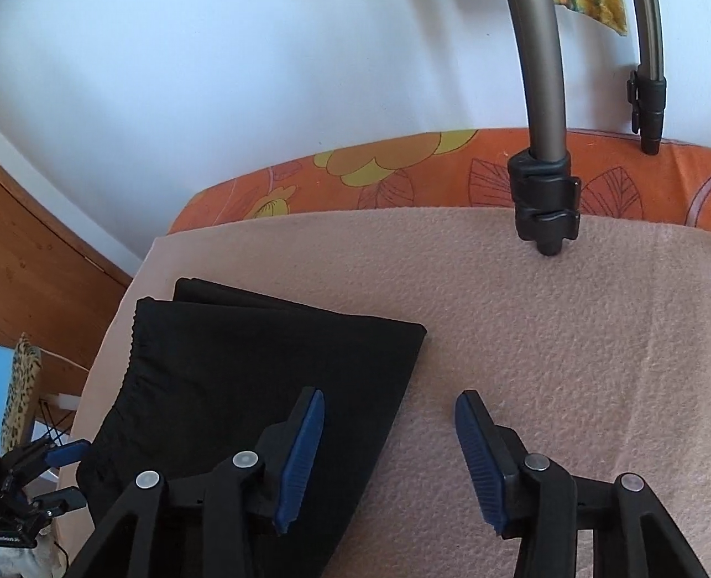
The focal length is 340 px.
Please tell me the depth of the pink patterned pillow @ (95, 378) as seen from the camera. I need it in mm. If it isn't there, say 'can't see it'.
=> can't see it
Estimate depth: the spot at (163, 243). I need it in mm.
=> 451 millimetres
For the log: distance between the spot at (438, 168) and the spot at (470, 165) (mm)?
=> 22 millimetres
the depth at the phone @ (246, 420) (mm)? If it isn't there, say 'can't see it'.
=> can't see it
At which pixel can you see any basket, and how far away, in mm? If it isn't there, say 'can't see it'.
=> can't see it
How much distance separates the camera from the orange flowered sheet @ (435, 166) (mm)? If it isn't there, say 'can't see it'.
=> 212 millimetres
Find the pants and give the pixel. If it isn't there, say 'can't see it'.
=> (270, 365)
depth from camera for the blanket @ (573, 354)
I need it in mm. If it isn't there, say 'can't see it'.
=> 106 millimetres
